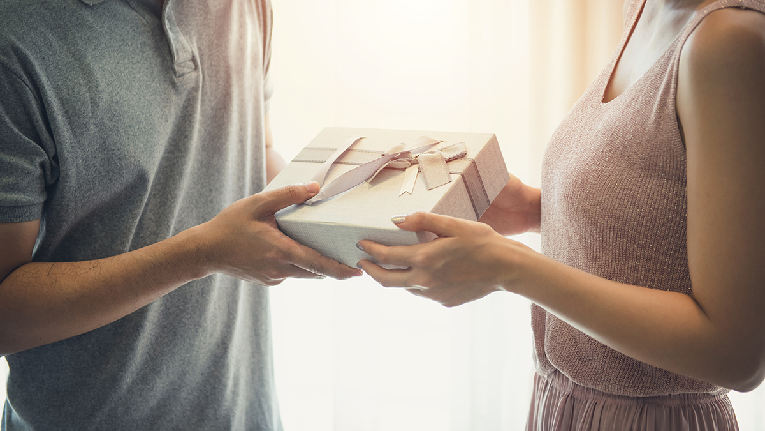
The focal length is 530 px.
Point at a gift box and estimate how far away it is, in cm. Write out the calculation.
Pixel: (387, 185)
Opposite edges: (276, 212), (504, 162)
Size in pixels = √((504 − 276)² + (212 − 162)²) = 233 px
Physical size ≈ 23.9 cm
Distance from the camera = focal length × physical size / size in pixels = 530 × 23.9 / 233 = 54.4 cm
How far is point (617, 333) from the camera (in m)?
0.470
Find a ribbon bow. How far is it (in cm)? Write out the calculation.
Pixel: (393, 159)
Opposite edges: (311, 179), (464, 153)
Size in pixels = √((464 − 311)² + (179 − 153)²) = 155 px
Physical size ≈ 16.0 cm
Distance from the camera = focal length × physical size / size in pixels = 530 × 16.0 / 155 = 54.7 cm
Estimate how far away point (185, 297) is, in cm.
69.1
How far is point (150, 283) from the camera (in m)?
0.570
